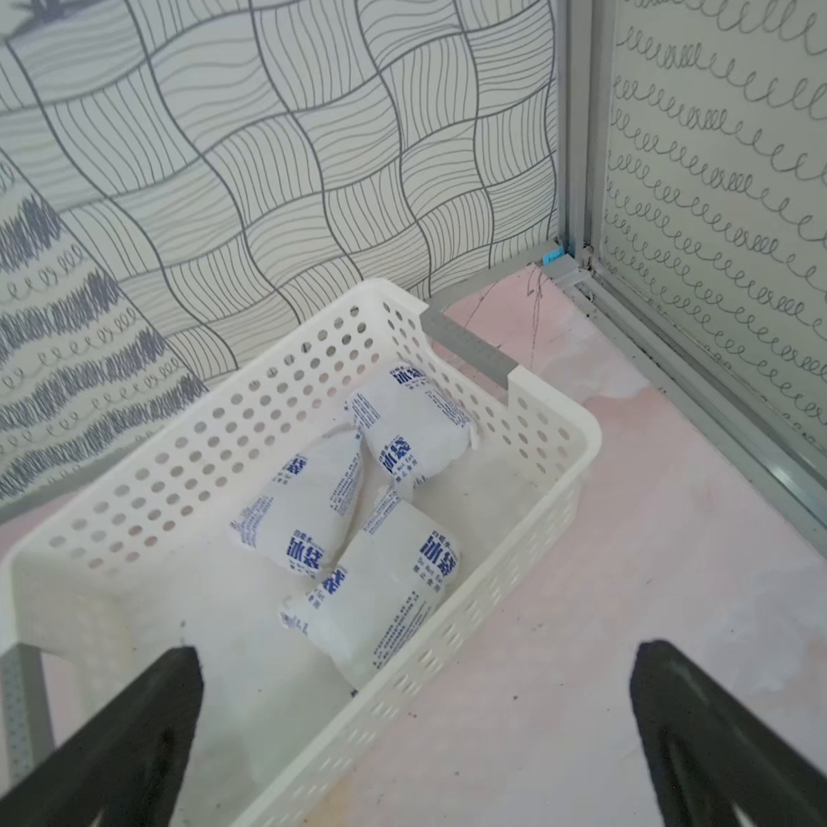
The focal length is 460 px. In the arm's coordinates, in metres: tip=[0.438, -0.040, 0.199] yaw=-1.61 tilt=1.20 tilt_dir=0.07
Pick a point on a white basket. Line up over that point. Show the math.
White basket: at (131, 578)
Going straight down, the gripper lands at: (505, 769)
Offset right in the image ≈ -0.255 m
Offset up in the image ≈ 0.106 m
Image right, in the arm's axes = (cos(yaw), sin(yaw)) = (cos(-1.61), sin(-1.61)) = (-0.039, -0.999)
Image up, in the arm's axes = (-sin(yaw), cos(yaw)) = (0.999, -0.039)
Move = offset right × image right + offset up × image up = -0.255 × (-0.039, -0.999) + 0.106 × (0.999, -0.039) = (0.116, 0.251) m
Goal = tip + move = (0.438, -0.040) + (0.116, 0.251) = (0.554, 0.211) m
Length of the move = √(0.116² + 0.251²) = 0.277 m
Lined up before the move (within 0.02 m)? 0.277 ≥ 0.02, so no
